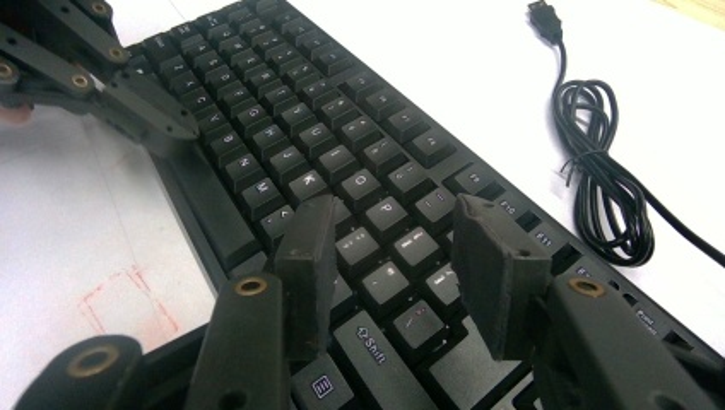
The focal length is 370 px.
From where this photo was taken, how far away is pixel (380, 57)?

9.9 inches

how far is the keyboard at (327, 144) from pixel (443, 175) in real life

2.3 inches

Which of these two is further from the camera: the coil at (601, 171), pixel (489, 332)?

the coil at (601, 171)

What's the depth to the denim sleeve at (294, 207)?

I can't spot any denim sleeve.

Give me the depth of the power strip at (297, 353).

The camera can't see the power strip from here.

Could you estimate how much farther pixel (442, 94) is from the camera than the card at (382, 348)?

No card in view, so I can't say.

